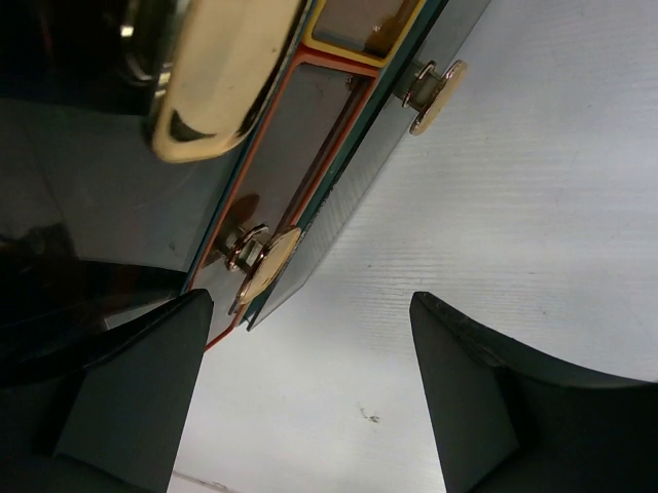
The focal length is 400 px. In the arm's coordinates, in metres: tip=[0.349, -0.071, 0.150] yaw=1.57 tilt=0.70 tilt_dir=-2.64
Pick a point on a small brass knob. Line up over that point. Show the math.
Small brass knob: pixel (426, 91)
Spot straight below the gripper: (393, 227)
Error right in the picture ~ 0.025 m
Error up in the picture ~ 0.078 m
Picture right, in the arm's axes = (cos(yaw), sin(yaw)) = (cos(1.57), sin(1.57)) = (0.001, 1.000)
Picture up, in the arm's axes = (-sin(yaw), cos(yaw)) = (-1.000, 0.001)
Move = error right * picture right + error up * picture up = 0.025 * (0.001, 1.000) + 0.078 * (-1.000, 0.001) = (-0.078, 0.025) m
New position = tip + move = (0.349, -0.071) + (-0.078, 0.025) = (0.271, -0.046) m
Distance to move = sqrt((-0.078)**2 + 0.025**2) = 0.082 m
Already lined up (within 0.02 m)? 0.082 >= 0.02, so no
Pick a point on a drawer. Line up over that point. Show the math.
Drawer: pixel (272, 202)
Spot straight below the gripper: (393, 227)
Error right in the picture ~ -0.024 m
Error up in the picture ~ 0.031 m
Picture right, in the arm's axes = (cos(yaw), sin(yaw)) = (cos(1.57), sin(1.57)) = (0.001, 1.000)
Picture up, in the arm's axes = (-sin(yaw), cos(yaw)) = (-1.000, 0.001)
Move = error right * picture right + error up * picture up = -0.024 * (0.001, 1.000) + 0.031 * (-1.000, 0.001) = (-0.031, -0.024) m
New position = tip + move = (0.349, -0.071) + (-0.031, -0.024) = (0.318, -0.095) m
Distance to move = sqrt((-0.031)**2 + (-0.024)**2) = 0.039 m
Already lined up (within 0.02 m)? 0.039 >= 0.02, so no
